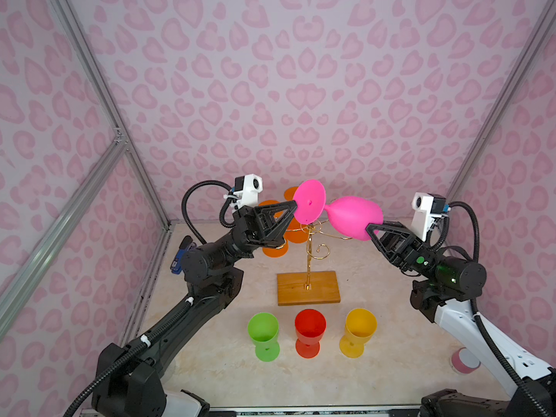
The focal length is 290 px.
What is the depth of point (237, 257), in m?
0.555
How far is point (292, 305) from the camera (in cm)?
97.3
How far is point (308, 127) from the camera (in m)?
0.959
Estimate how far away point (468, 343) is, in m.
0.514
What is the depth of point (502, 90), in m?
0.856
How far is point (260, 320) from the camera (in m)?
0.765
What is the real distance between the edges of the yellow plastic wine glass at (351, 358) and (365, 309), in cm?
19.9
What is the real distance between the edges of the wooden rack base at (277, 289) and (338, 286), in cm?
21.5
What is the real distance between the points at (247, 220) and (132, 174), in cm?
74.3
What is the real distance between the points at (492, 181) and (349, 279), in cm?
57.7
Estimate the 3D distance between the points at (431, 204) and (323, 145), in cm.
57.8
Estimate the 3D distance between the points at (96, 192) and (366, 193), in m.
0.932
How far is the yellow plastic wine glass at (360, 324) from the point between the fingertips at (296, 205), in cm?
46.7
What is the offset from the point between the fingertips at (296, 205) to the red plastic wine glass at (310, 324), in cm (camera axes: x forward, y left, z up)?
28.5, -4.8, -28.5
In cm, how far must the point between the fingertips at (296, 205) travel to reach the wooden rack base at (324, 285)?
55.9
